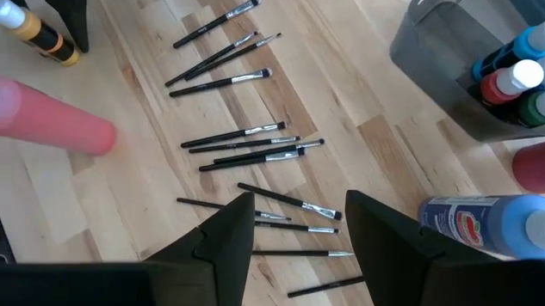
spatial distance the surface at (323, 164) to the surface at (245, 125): 4.4 inches
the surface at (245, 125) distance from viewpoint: 14.2 inches
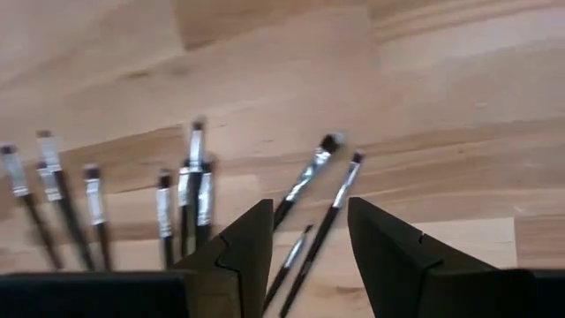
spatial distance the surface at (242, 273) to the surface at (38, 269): 14.6 inches
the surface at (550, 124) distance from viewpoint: 5.4 inches
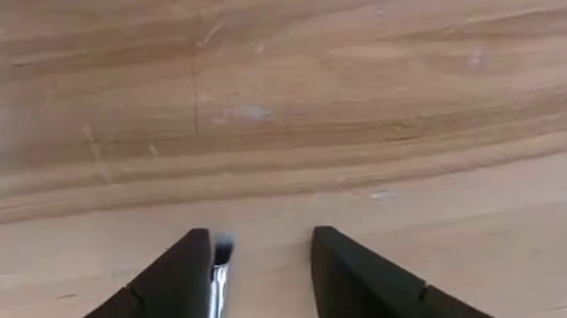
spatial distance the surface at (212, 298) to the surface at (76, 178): 1.7 inches
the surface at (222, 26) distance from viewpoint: 3.5 inches
